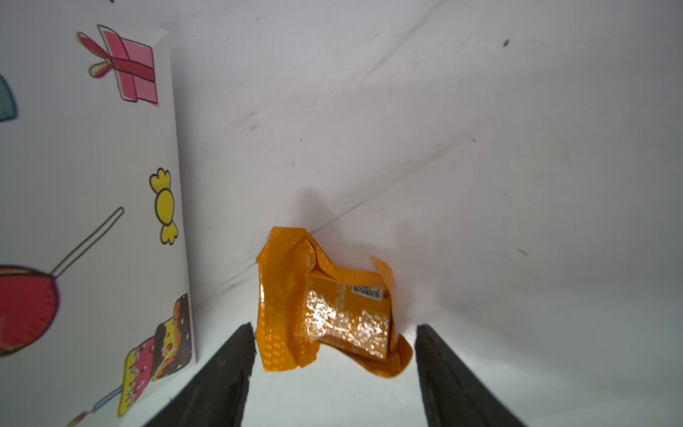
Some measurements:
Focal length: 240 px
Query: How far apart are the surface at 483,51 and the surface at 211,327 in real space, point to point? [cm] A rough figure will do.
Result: The distance is about 21 cm.
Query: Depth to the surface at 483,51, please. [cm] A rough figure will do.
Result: About 10 cm from the camera.
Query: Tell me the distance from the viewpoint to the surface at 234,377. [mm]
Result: Roughly 78 mm.
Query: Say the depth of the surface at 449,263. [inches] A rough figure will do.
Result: Looks like 4 in.
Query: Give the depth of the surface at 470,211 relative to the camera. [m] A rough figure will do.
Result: About 0.10 m from the camera.
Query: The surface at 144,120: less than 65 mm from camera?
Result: no
